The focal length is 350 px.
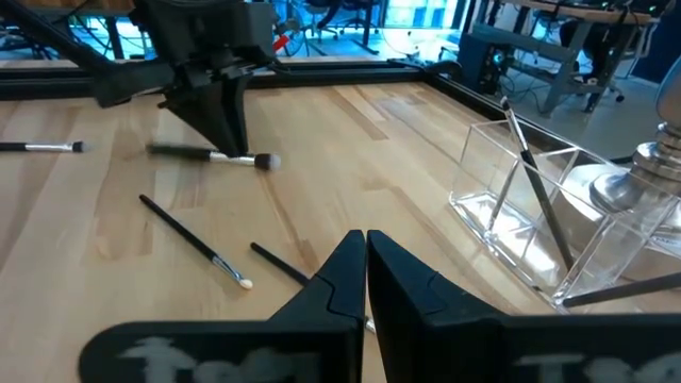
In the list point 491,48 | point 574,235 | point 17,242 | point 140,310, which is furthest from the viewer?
point 491,48

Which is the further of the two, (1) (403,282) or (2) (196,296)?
(2) (196,296)

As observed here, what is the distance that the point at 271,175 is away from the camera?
1.126ft

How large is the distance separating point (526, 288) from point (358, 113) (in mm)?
321

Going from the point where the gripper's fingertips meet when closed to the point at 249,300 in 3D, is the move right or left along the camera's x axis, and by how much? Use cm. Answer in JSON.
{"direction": "left", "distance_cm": 6.8}

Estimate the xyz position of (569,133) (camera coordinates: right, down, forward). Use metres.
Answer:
(1.785, -0.421, 2.639)

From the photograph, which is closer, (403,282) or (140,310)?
(403,282)

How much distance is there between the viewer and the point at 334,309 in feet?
0.198

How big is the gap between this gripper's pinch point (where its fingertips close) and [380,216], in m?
0.197

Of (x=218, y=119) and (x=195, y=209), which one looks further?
(x=218, y=119)

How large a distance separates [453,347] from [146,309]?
0.707 feet

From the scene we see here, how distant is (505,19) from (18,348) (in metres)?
4.009

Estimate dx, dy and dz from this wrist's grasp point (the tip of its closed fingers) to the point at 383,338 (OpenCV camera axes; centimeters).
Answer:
(0.1, 1.9, -2.3)

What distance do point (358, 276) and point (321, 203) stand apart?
0.239 m

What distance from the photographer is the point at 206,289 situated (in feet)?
0.738

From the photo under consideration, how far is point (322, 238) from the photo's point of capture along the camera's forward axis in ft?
0.899

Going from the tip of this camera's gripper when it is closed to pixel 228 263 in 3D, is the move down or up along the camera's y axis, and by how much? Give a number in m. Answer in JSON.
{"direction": "down", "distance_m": 0.035}

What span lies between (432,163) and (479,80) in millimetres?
3152

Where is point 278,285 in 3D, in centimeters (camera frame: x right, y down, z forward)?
(-4.1, 6.6, 23.3)

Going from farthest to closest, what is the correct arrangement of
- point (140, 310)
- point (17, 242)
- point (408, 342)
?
point (17, 242) → point (140, 310) → point (408, 342)

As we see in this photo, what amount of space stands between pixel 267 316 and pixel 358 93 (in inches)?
16.92

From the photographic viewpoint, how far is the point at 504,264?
0.267 m

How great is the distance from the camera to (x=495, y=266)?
265 millimetres

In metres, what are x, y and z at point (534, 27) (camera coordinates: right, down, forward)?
(1.814, -1.487, 3.156)

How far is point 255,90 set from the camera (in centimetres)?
53.5

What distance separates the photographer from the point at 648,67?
3.776 meters

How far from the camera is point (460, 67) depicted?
63.9 centimetres
